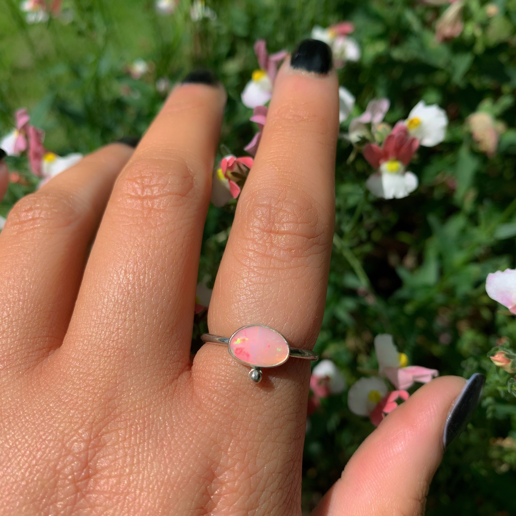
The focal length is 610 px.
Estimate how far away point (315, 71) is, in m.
0.127
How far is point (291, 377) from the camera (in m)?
0.108
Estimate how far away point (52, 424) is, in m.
0.103
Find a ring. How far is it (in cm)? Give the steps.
Location: (258, 348)
Endpoints: (200, 338), (318, 359)
Apparent span = √((318 − 200)² + (359 − 338)²) = 120 px
Actual span ≈ 2.1 cm
Depth = focal length × actual span ÷ apparent span = 610 × 2.1 ÷ 120 = 10.7 cm
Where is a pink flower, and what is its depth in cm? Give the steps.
Location: (262, 76)
Endpoints: (253, 108), (264, 40)
Apparent span = √((264 − 253)² + (108 − 40)²) = 69 px
Actual span ≈ 1.7 cm
Depth = focal length × actual span ÷ apparent span = 610 × 1.7 ÷ 69 = 15.0 cm
